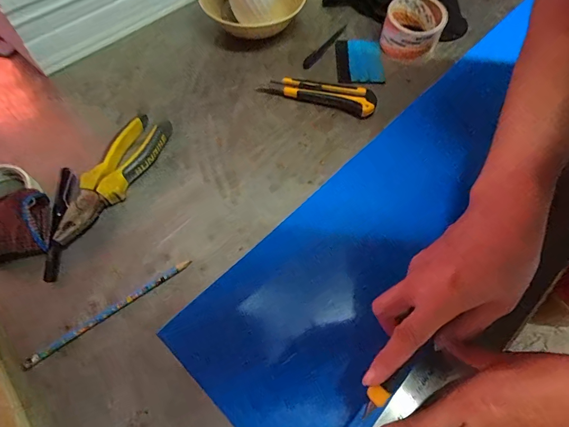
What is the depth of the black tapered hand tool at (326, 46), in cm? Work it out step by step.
Edge pixels: (303, 68), (346, 26)
Actual span across the line of sight ≈ 9.9 cm
Apparent span = √((346 − 303)² + (68 − 26)²) = 60 px
Focal length ≈ 340 px
Distance from the camera = focal length × actual span / apparent span = 340 × 9.9 / 60 = 56.1 cm
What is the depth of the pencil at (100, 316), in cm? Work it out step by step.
Edge pixels: (21, 368), (188, 261)
Actual span across the line of sight ≈ 19.6 cm
Apparent span = √((188 − 21)² + (368 − 261)²) = 198 px
Distance from the camera = focal length × actual span / apparent span = 340 × 19.6 / 198 = 33.7 cm
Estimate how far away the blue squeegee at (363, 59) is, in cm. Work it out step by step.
Edge pixels: (336, 61), (382, 61)
Actual span across the line of sight ≈ 7.4 cm
Apparent span = 382 − 336 = 46 px
Distance from the camera = focal length × actual span / apparent span = 340 × 7.4 / 46 = 54.7 cm
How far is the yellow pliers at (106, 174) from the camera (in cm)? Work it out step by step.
Edge pixels: (167, 121), (58, 245)
Actual span across the line of sight ≈ 19.6 cm
Apparent span = √((167 − 58)² + (245 − 121)²) = 165 px
Distance from the camera = focal length × actual span / apparent span = 340 × 19.6 / 165 = 40.4 cm
